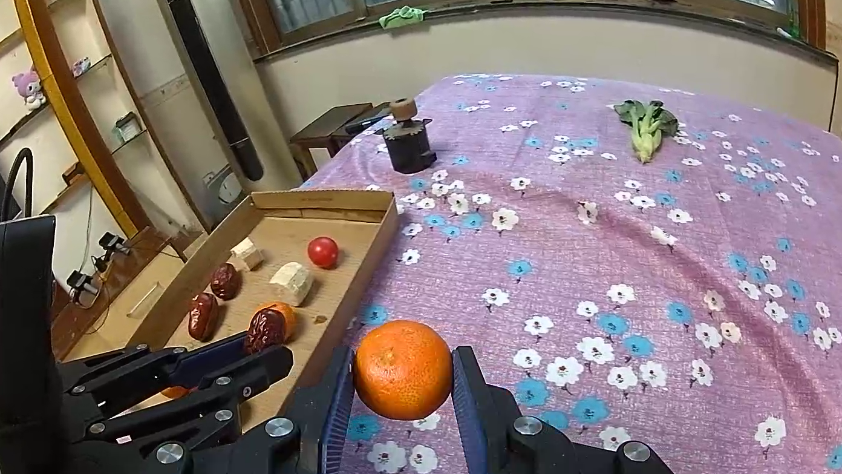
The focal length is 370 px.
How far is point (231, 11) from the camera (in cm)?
150.4
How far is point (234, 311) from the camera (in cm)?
34.5
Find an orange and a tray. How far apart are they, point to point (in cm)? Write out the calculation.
Orange: at (404, 368), depth: about 10.8 cm
Tray: at (378, 237), depth: about 34.3 cm
Offset in the image plane: about 5.7 cm
Depth offset = 34.3 - 10.8 = 23.5 cm
Straight-line distance = sqrt(offset in the image plane^2 + depth offset^2) = sqrt(5.7^2 + 23.5^2) = 24.2 cm
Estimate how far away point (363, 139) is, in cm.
56.1
